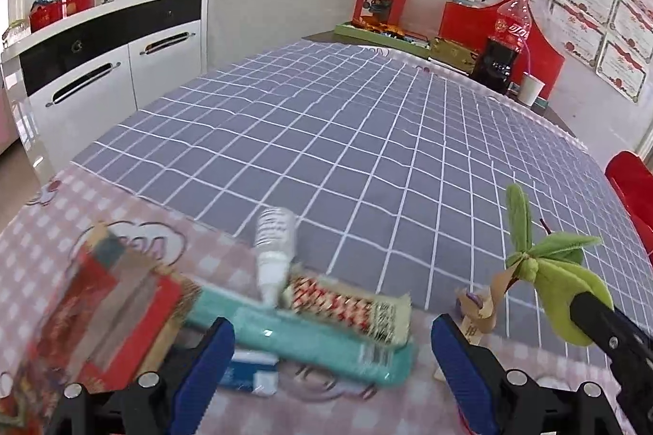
Give your best guess for how wide the white bottle is.
Answer:
21 mm
The white bottle — real length?
Options: 59 mm | 33 mm
Answer:
59 mm
Tell me the distance between the camera and the grey grid cloth.
Options: 475 mm | 96 mm | 279 mm | 164 mm
Answer:
279 mm
Report the point-to-point distance between the grey grid cloth at [393, 163] and the white bottle at [277, 223].
Options: 1389 mm | 671 mm | 324 mm | 156 mm
Answer:
156 mm
